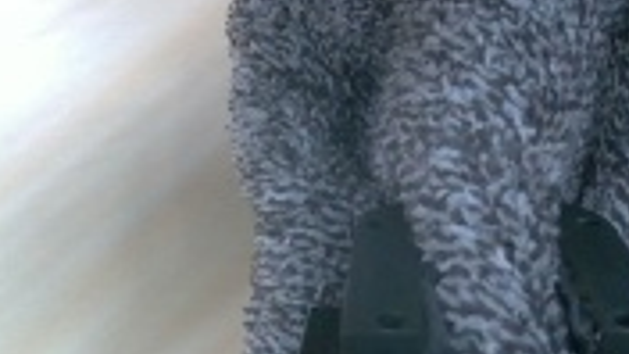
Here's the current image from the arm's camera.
* **foreground pick, the spot at x=123, y=209 vs the bunched grey cloth at pixel x=505, y=148:** the bunched grey cloth at pixel x=505, y=148
* **the spot at x=337, y=26 camera range:** 13.4 cm
* **Euclidean distance the spot at x=337, y=26 to the bunched grey cloth at pixel x=505, y=148:** 5.1 cm
* **the spot at x=598, y=84 observed depth:** 10.7 cm
* **the spot at x=30, y=5 depth estimate:** 19.9 cm
* **the spot at x=26, y=255 camera range:** 16.3 cm
